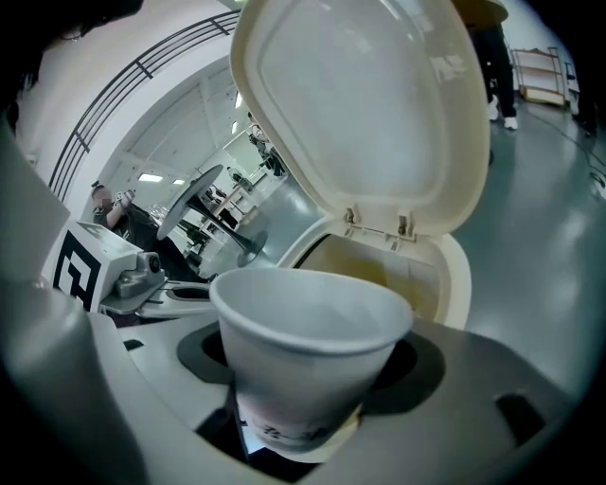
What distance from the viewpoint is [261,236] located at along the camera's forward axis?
4.654 feet

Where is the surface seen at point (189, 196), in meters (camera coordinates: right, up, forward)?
(-0.788, 0.300, 0.808)

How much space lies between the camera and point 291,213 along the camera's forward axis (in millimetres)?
1362

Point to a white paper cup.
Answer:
[309,350]

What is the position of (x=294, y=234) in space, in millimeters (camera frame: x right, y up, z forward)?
(-70, 43, 1087)

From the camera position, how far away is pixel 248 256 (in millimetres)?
1287

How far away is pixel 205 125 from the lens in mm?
3056

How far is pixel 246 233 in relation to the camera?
180.4cm

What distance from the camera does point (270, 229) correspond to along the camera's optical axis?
141.8cm

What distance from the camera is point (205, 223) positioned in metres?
2.068

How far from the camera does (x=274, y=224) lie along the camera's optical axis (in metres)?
1.441
